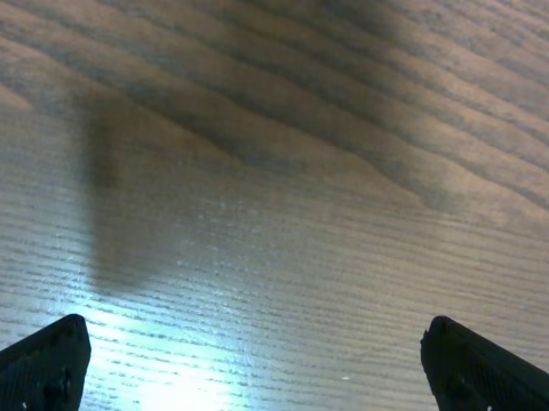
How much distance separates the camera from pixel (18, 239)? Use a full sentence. Pixel (18, 239) appears at a camera distance of 13 centimetres.
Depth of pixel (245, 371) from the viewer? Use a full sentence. Pixel (245, 371) lies at roughly 16 centimetres from the camera.
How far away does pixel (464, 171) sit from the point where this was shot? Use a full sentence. Seen from the camera, pixel (464, 171) lies at a depth of 17 centimetres.
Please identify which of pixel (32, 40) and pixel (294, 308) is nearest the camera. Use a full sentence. Between pixel (32, 40) and pixel (294, 308), the one that comes first in depth is pixel (32, 40).
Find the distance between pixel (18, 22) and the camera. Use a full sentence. The scene depth at pixel (18, 22) is 12 centimetres.
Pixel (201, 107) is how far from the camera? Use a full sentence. The camera is separated from pixel (201, 107) by 14 centimetres.
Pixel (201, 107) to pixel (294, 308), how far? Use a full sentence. Pixel (201, 107) and pixel (294, 308) sit about 9 centimetres from each other.
